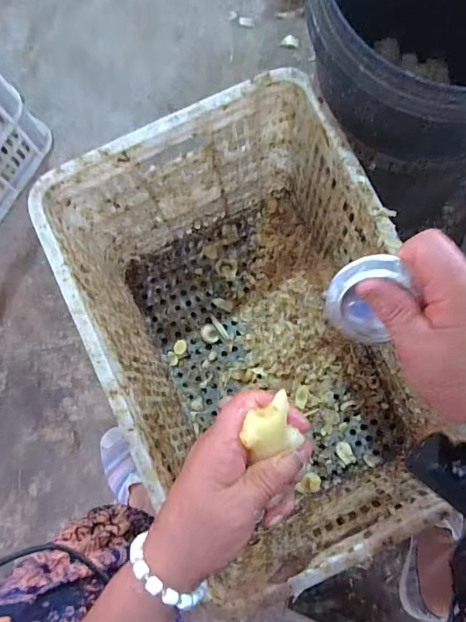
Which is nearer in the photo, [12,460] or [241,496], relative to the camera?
[241,496]

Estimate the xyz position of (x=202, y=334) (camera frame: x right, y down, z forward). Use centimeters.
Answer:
(-4.8, 5.0, 74.2)

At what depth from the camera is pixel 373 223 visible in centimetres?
48.4

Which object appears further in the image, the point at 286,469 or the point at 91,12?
the point at 91,12

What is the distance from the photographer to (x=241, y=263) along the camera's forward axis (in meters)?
0.762

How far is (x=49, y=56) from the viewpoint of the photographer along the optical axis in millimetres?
915

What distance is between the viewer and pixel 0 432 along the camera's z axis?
74.8 cm

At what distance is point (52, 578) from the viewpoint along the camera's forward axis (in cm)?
33.9

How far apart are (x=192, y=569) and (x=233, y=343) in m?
0.512

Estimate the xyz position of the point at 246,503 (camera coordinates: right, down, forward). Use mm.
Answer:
(8, 112, 232)

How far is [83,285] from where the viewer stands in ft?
1.700

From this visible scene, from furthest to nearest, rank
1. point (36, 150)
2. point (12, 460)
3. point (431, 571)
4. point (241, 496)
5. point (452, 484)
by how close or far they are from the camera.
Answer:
point (36, 150) → point (12, 460) → point (431, 571) → point (452, 484) → point (241, 496)

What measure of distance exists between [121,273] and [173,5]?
1.754 feet

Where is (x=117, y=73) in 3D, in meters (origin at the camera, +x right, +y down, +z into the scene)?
(-0.210, -0.433, 0.887)

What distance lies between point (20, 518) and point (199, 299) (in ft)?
1.571

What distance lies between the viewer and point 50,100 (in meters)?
0.890

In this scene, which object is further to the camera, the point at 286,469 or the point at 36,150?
the point at 36,150

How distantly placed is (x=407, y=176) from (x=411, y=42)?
0.292 m

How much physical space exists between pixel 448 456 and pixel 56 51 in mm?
992

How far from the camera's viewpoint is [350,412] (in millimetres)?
685

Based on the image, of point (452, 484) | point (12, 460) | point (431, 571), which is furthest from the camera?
point (12, 460)

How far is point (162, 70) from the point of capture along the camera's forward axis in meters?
0.881

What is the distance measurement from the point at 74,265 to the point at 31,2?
27.72 inches
